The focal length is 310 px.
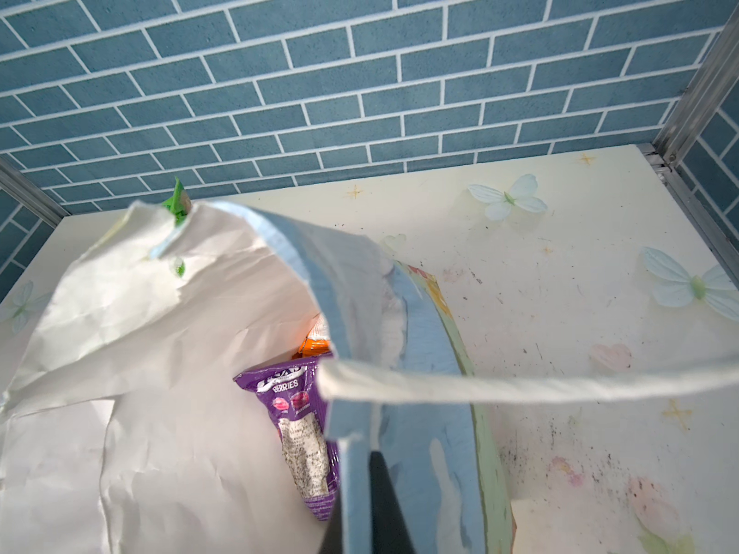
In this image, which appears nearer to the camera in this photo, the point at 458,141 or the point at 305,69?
the point at 305,69

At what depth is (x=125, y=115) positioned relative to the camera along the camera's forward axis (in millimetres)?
528

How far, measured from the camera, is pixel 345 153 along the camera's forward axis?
0.579 metres

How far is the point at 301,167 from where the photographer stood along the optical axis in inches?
23.69

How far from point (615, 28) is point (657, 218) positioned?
23.7 cm

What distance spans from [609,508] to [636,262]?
0.283 meters

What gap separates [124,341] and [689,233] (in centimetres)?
62.0

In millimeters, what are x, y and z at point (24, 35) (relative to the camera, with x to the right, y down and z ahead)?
(-493, -320, 437)

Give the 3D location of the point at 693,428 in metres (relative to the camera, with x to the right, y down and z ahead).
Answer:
(0.315, 0.137, 0.310)

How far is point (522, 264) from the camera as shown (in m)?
0.439

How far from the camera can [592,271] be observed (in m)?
0.419

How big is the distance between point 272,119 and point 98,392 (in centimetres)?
48.3

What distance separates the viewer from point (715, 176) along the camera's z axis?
48.2cm

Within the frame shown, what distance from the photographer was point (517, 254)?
17.70 inches

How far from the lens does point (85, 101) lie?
1.667 ft

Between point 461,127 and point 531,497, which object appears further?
point 461,127

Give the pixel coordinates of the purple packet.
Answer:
(294, 407)

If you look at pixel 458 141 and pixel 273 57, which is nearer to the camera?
pixel 273 57
